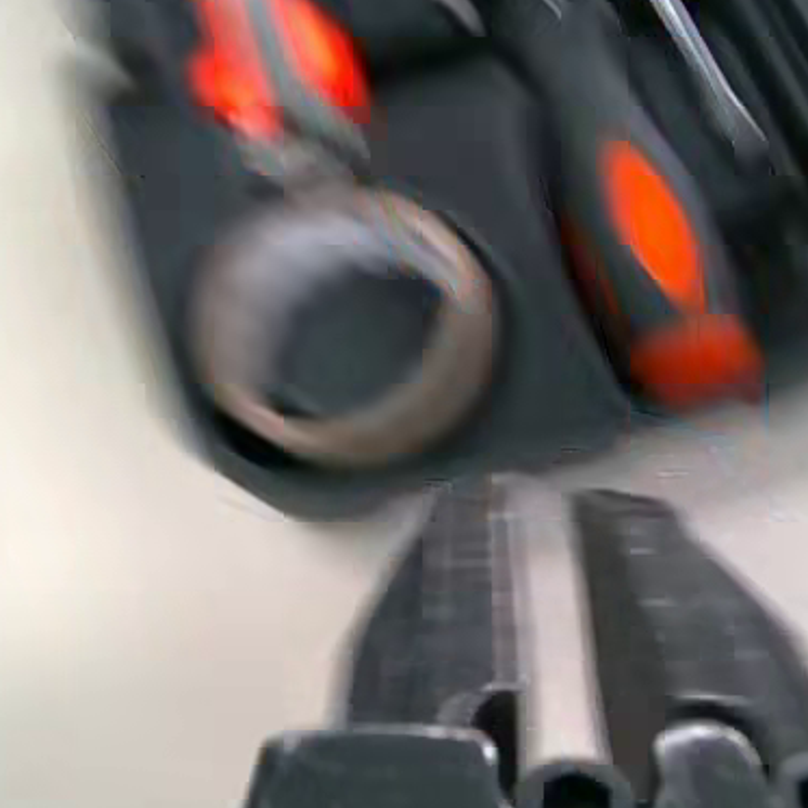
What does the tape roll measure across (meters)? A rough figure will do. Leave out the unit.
0.06
